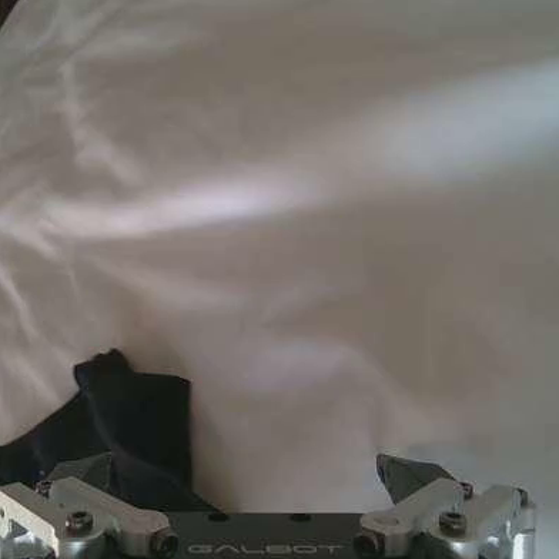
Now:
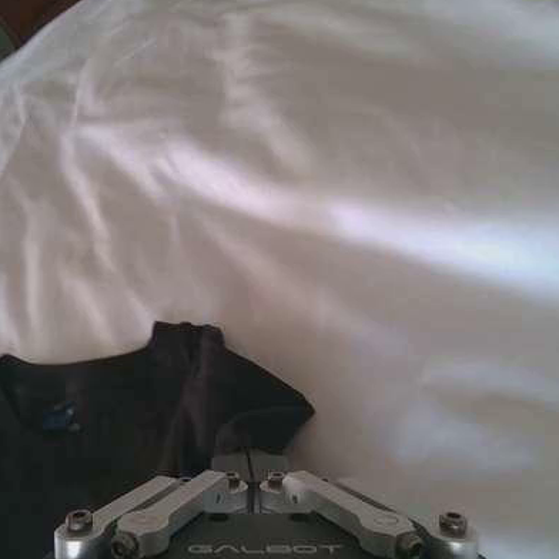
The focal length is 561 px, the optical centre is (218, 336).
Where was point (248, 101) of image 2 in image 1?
[88, 140]
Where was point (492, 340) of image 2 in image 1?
[305, 262]
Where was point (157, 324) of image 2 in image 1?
[77, 366]
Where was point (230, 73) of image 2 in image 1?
[72, 119]
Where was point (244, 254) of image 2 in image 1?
[124, 275]
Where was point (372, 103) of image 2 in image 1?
[173, 97]
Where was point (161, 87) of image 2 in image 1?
[28, 157]
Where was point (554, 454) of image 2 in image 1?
[366, 337]
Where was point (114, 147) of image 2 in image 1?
[10, 227]
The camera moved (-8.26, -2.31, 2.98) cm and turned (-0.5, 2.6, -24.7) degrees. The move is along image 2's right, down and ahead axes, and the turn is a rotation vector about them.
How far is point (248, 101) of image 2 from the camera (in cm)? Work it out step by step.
Same point in image 1: (88, 140)
Lens distortion: small
Without the rotation = (88, 140) rotated by (0.5, -2.6, 24.7) degrees = (158, 91)
Parallax in x = 158 - 248 = -90 px
Pixels from centre = 158 - 218 = -60 px
Depth = (focal length × move right - pixels from centre × move ahead) / parallax = (561 × (-8.26) - (-60) × 2.98) / (-90) = (-4633.86 - (-178.8)) / (-90) = -4455.06 / (-90) = 49.5 cm
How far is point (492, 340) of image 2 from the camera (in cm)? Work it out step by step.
Same point in image 1: (305, 262)
Lens distortion: small
Without the rotation = (305, 262) rotated by (0.5, -2.6, 24.7) degrees = (304, 295)
Parallax in x = 304 - 492 = -188 px
Pixels from centre = 304 - 218 = 86 px
Depth = (focal length × move right - pixels from centre × move ahead) / parallax = (561 × (-8.26) - 86 × 2.98) / (-188) = (-4633.86 - 256.28) / (-188) = -4890.14 / (-188) = 26.0 cm
